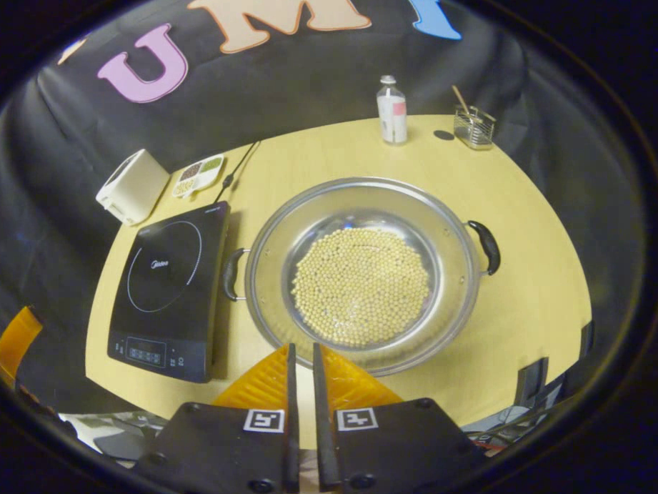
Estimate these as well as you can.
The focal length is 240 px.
Of the two, point x=271, y=169 and the induction cooktop at x=166, y=292, the farther is point x=271, y=169.
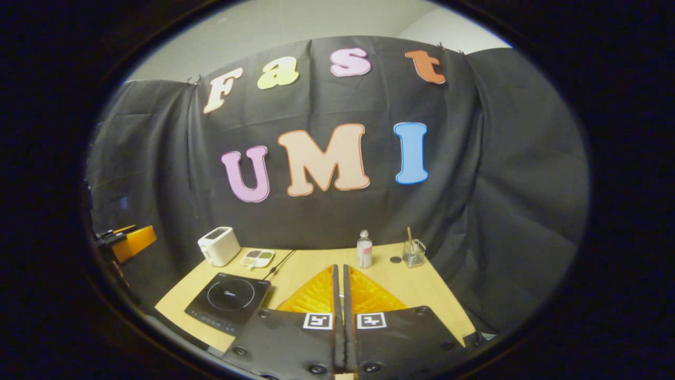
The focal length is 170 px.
Of the two, the yellow table at x=422, y=285 and the stick at x=409, y=234, the farther is the stick.
